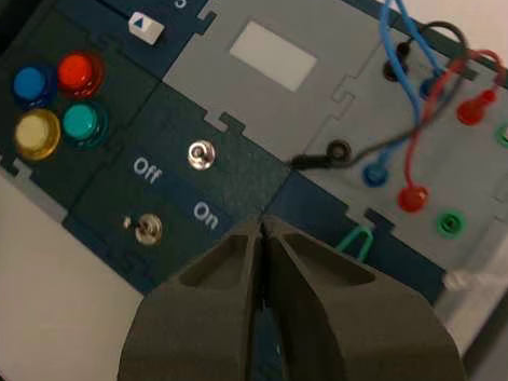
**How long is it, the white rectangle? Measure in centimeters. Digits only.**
4.9

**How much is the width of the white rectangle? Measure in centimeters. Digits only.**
2.4

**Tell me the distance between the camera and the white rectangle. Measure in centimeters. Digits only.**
27.3

